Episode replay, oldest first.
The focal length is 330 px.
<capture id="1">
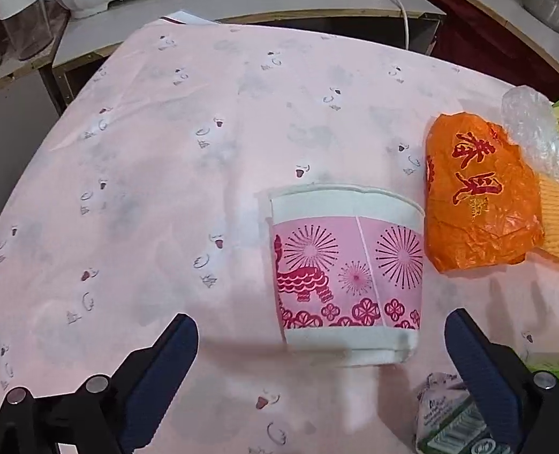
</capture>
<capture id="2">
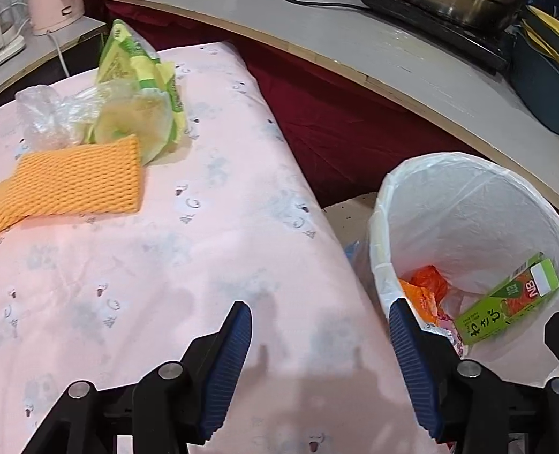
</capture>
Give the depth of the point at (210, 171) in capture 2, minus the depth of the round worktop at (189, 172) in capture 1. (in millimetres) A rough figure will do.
58 mm
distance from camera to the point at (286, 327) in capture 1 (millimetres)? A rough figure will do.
155 mm
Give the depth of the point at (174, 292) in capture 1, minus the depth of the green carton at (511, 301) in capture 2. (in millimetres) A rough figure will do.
-128 mm
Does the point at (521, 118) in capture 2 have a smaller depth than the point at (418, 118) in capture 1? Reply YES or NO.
NO
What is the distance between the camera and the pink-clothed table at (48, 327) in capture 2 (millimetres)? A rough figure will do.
195 mm
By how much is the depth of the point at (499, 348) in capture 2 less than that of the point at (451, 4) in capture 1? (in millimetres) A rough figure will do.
195 mm
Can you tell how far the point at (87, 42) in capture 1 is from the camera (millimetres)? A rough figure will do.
363 mm
